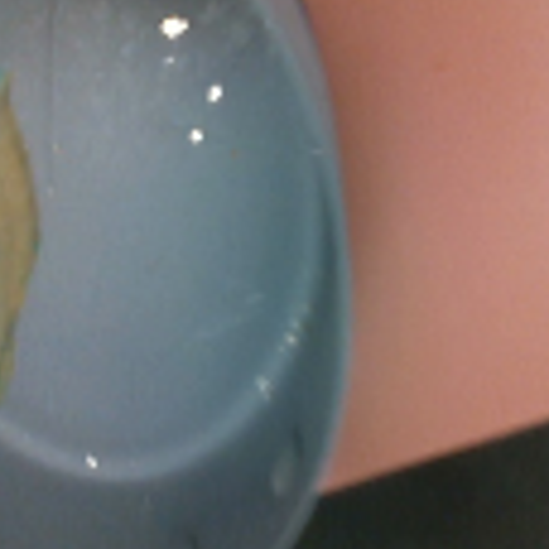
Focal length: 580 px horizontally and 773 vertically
camera range to point [363, 508]: 8.0 inches
nearer item, point [74, 508] vs point [431, 137]: point [431, 137]
depth separation the pinkish stove seen at [459, 195] to point [546, 459]: 2.1 inches
point [512, 397] distance from lens: 6.4 inches
point [344, 146] camera range: 5.6 inches
point [310, 219] distance to camera: 5.8 inches
